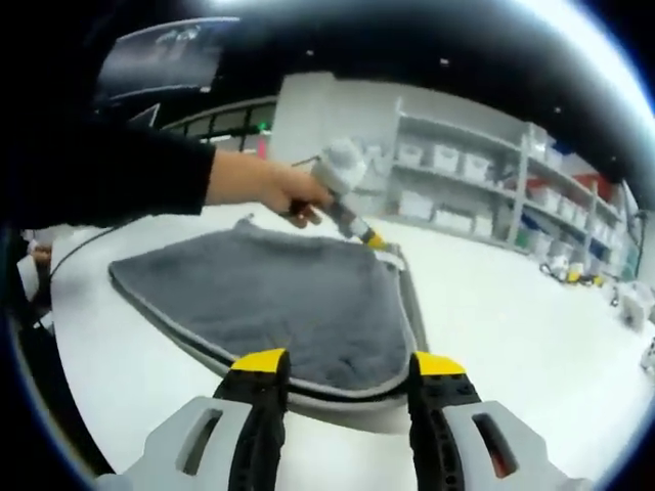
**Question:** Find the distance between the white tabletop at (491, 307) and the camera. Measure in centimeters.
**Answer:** 25.4cm.

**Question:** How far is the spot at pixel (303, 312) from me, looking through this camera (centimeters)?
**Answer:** 17.6cm.

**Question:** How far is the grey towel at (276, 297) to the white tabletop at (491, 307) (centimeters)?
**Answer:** 28.7cm.

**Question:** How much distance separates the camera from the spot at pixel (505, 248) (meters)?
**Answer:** 1.866m.

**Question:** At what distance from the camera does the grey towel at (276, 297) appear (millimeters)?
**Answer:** 195mm.

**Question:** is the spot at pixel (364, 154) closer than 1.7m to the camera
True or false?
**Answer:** False.

